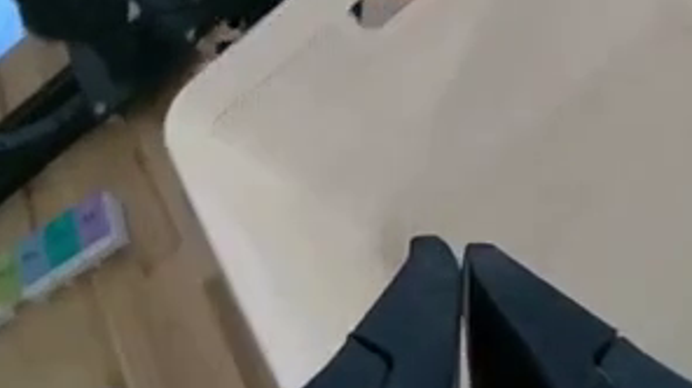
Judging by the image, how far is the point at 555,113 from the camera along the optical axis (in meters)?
0.518

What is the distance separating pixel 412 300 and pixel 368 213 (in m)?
0.426

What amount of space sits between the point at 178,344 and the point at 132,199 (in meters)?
0.151

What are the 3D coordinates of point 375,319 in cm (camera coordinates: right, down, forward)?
(0.3, 1.3, 8.1)

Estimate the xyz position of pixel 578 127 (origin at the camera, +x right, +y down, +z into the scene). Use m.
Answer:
(0.159, -0.045, 0.507)

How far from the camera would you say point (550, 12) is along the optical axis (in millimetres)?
454

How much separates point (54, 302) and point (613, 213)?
1.554 feet

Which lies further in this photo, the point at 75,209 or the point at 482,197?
the point at 75,209

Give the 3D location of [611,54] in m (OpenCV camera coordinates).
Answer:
(0.184, -0.096, 0.508)

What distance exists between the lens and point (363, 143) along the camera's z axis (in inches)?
18.33

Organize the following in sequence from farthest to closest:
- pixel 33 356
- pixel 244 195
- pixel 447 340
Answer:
pixel 33 356 → pixel 244 195 → pixel 447 340

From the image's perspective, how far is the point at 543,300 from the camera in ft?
0.276

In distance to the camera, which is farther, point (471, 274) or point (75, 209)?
point (75, 209)

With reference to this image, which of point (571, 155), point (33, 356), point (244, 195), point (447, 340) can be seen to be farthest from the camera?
point (33, 356)

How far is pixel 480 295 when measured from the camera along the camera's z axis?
0.291 ft

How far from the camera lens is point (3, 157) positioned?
724 mm

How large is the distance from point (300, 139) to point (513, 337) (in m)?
0.367

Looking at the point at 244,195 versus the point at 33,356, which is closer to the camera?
the point at 244,195

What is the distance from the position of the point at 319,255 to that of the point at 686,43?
28.5 cm

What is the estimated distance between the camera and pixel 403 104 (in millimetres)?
455

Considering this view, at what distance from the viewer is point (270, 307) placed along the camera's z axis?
0.322m

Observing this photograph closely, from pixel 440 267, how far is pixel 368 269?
405mm

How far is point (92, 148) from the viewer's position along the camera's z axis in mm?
736
